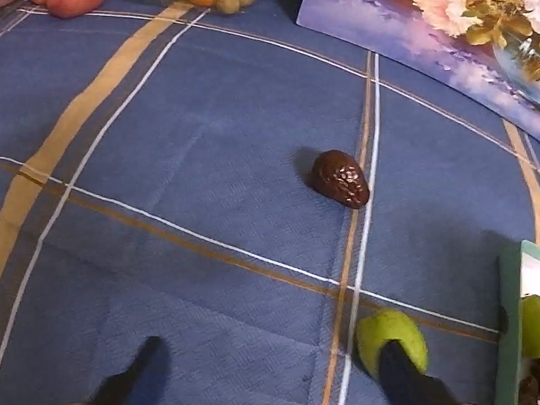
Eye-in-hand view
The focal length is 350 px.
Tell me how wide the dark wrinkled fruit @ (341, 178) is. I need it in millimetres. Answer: Somewhere near 42mm.
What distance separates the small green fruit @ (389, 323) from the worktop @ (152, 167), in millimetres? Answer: Around 175mm.
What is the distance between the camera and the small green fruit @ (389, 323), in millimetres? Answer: Looks like 172mm.
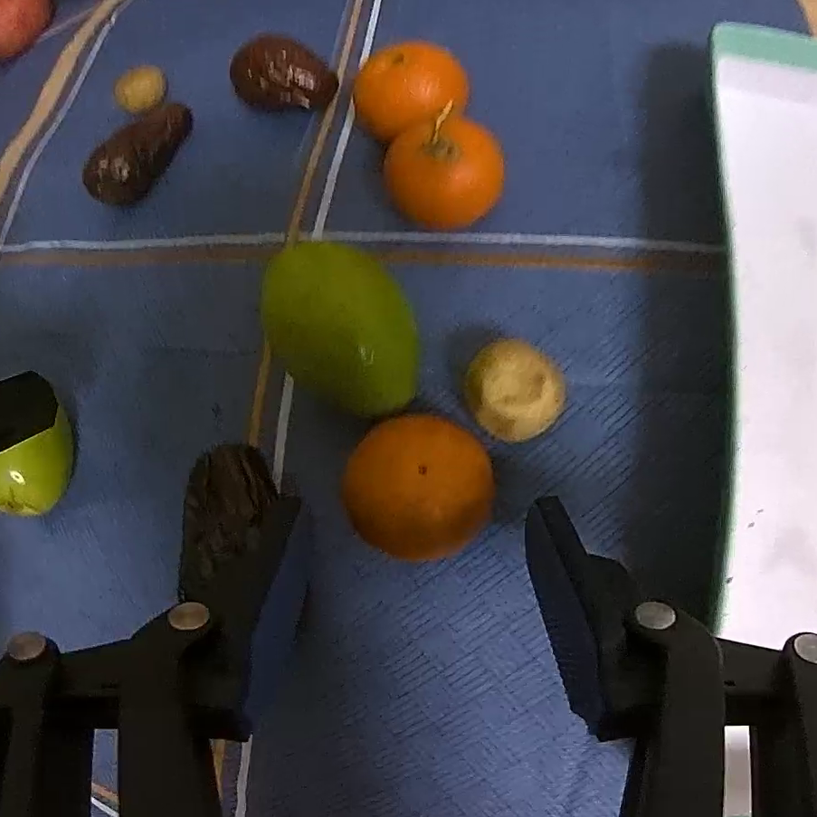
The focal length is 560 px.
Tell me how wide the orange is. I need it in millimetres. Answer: Somewhere near 35mm.
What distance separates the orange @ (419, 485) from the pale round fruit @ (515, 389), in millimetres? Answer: Around 31mm.
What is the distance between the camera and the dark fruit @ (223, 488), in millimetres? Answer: Looks like 137mm.
